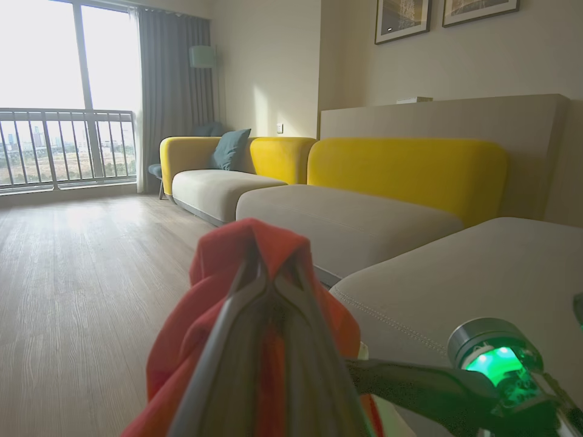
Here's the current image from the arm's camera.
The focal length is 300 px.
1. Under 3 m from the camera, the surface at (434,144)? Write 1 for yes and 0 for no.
1
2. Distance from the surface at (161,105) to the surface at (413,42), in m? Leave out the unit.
2.70
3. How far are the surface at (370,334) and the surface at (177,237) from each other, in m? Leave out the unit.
1.66
